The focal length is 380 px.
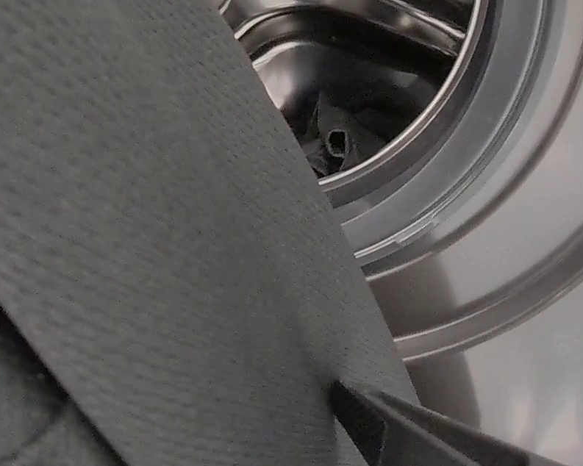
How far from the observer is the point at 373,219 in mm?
187

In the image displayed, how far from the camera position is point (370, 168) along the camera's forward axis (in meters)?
0.24

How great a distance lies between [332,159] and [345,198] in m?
0.04

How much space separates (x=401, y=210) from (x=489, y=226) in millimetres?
43

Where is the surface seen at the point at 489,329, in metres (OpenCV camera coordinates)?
(0.105, 0.050, 0.202)

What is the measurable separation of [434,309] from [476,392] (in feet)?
0.23

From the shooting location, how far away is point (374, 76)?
429 mm

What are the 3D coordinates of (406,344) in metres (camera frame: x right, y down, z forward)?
(0.066, 0.062, 0.223)

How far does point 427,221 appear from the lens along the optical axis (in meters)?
0.18

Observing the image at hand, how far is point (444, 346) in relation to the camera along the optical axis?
216 mm

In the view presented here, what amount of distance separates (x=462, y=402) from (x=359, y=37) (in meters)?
0.35

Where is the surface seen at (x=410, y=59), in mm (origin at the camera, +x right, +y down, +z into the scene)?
(139, -182, 409)

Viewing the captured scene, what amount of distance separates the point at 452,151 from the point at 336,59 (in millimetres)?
308

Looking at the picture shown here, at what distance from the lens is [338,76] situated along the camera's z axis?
43.5 cm

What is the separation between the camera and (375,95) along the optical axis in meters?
0.44

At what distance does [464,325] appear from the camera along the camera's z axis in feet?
0.68

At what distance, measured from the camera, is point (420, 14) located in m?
0.37
